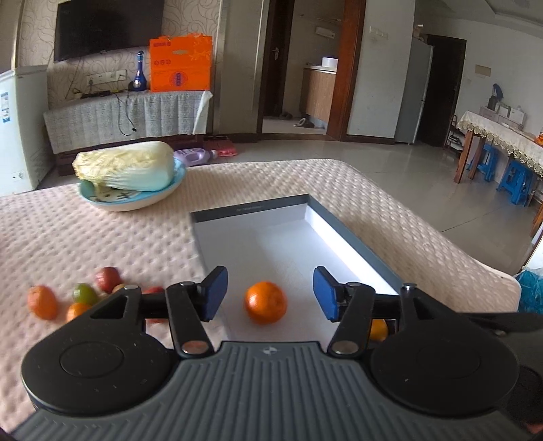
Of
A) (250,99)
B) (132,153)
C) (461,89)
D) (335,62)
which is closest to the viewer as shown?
(132,153)

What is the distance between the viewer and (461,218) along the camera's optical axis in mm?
1537

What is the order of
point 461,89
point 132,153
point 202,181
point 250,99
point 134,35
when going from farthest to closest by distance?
1. point 461,89
2. point 250,99
3. point 134,35
4. point 202,181
5. point 132,153

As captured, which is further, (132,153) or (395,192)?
(395,192)

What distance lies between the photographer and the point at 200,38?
4.088 feet

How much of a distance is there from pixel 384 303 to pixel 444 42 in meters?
4.381

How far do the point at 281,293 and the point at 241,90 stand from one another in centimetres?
205.4

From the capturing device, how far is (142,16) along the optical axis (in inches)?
49.60

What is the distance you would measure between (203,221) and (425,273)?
1.005ft

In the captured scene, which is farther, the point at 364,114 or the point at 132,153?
the point at 364,114

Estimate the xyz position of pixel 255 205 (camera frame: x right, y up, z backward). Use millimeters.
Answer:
(-20, 10, -334)

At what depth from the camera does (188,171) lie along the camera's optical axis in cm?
48.9

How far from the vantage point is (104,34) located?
1.210m

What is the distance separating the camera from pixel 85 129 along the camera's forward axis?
50.89 inches

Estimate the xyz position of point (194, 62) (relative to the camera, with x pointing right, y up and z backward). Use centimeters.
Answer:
(-47.7, 94.6, -134.5)

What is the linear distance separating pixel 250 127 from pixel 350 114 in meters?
1.113

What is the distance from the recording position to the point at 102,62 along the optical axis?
4.537ft

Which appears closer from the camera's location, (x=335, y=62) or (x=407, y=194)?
(x=407, y=194)

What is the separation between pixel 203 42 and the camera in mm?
1268

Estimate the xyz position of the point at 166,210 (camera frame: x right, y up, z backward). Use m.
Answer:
(-0.162, 0.004, -0.372)

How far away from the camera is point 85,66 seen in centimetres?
132.6

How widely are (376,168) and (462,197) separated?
35.67 inches

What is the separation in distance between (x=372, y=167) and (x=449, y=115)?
99.08 inches
